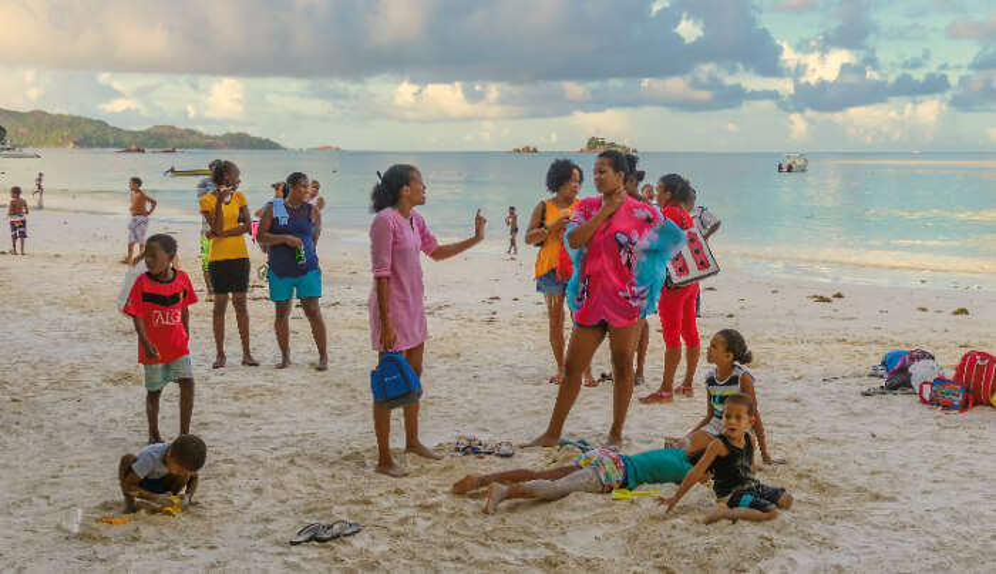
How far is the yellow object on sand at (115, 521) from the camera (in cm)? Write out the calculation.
Edge pixels: (100, 521), (130, 520)
True span ≈ 15.0 cm
Span in the image = √((130 − 100)² + (521 − 520)²) = 30 px
Focal length ≈ 770 px
Depth = focal length × true span / span in the image = 770 × 15.0 / 30 = 385.0 cm
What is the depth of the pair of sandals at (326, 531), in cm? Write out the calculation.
Edge pixels: (294, 535), (362, 529)
True span ≈ 33.1 cm
Span in the image = √((362 − 294)² + (535 − 529)²) = 68 px
Depth = focal length × true span / span in the image = 770 × 33.1 / 68 = 374.8 cm
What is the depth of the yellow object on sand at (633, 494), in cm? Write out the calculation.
Edge pixels: (611, 494), (661, 494)
True span ≈ 27.6 cm
Span in the image = 661 − 611 = 50 px
Depth = focal length × true span / span in the image = 770 × 27.6 / 50 = 425.0 cm
